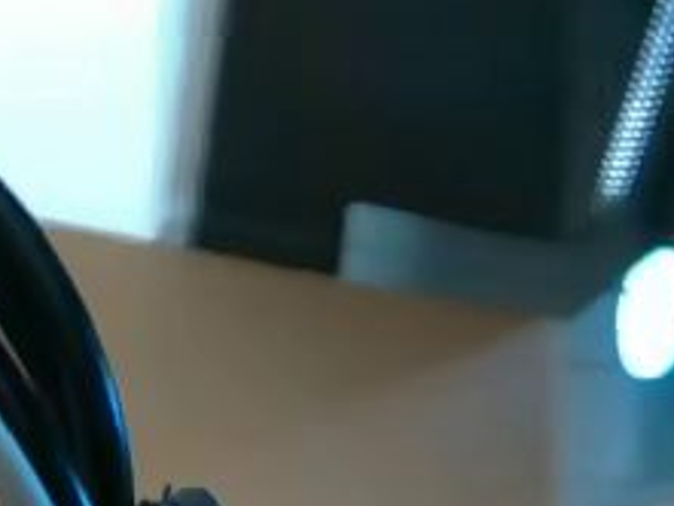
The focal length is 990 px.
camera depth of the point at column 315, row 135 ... 107cm
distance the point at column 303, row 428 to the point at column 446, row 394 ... 14cm
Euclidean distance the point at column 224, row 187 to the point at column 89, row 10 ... 42cm
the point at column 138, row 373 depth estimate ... 94cm
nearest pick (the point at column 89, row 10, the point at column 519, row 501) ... the point at column 89, row 10
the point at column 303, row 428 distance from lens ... 95cm
